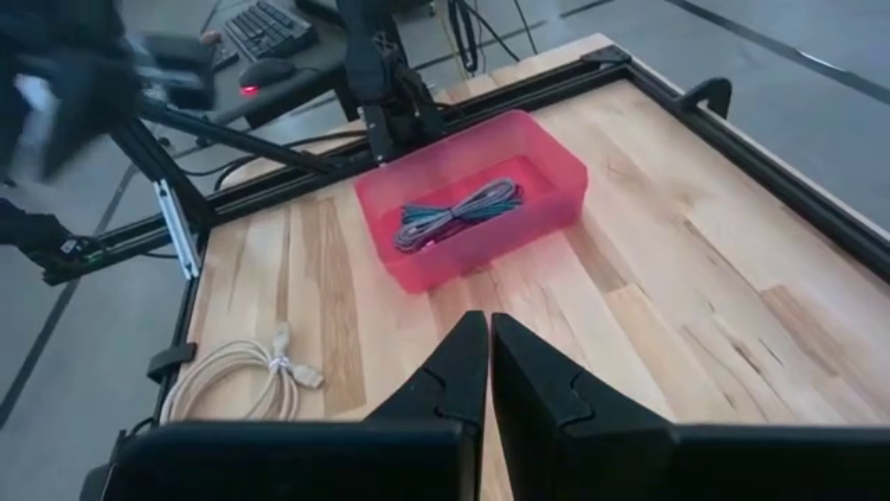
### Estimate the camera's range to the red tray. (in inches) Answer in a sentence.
It's about 19.9in away.

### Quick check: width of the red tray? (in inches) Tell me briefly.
About 10.7in across.

